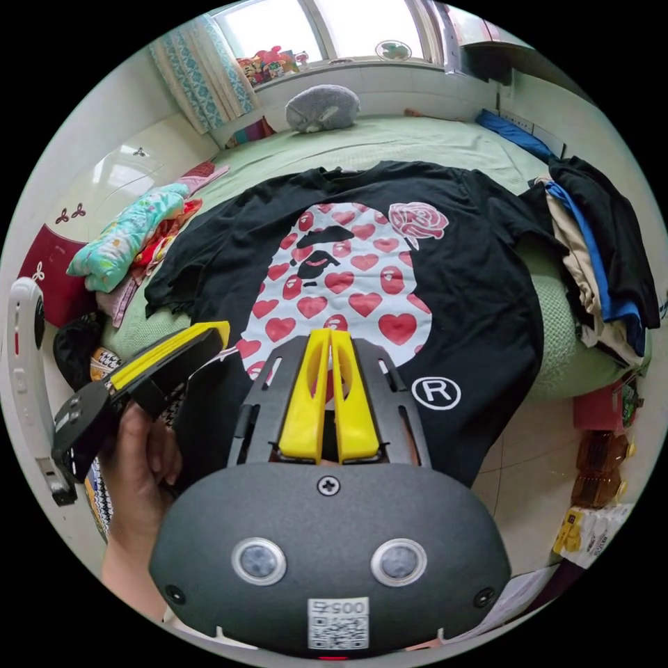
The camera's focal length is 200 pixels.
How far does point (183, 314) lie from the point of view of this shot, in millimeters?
313 millimeters
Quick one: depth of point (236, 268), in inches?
12.0 inches
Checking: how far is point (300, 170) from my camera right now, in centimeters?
40.9 centimeters
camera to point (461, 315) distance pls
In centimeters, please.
18.7 centimeters
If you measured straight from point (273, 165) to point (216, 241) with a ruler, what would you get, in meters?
0.435 meters
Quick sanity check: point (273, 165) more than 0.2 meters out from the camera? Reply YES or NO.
YES
